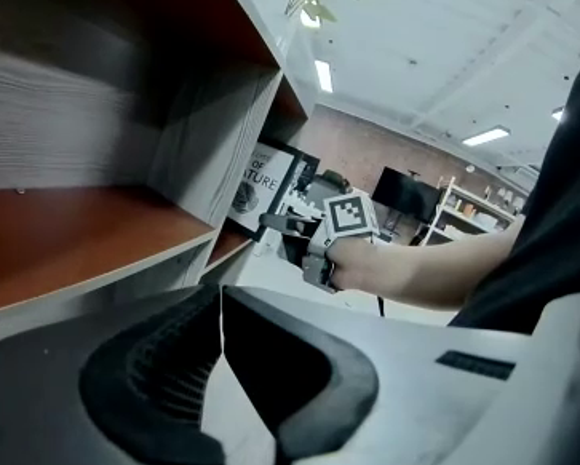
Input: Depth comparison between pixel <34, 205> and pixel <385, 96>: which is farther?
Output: pixel <385, 96>
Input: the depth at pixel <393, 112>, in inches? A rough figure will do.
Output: 167 inches
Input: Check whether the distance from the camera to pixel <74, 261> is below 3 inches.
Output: no
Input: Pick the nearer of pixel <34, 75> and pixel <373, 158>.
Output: pixel <34, 75>
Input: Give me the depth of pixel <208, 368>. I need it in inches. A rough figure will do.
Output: 4 inches
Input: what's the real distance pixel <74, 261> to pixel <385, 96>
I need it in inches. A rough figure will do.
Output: 184 inches
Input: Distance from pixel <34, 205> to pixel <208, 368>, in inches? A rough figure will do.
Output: 7 inches
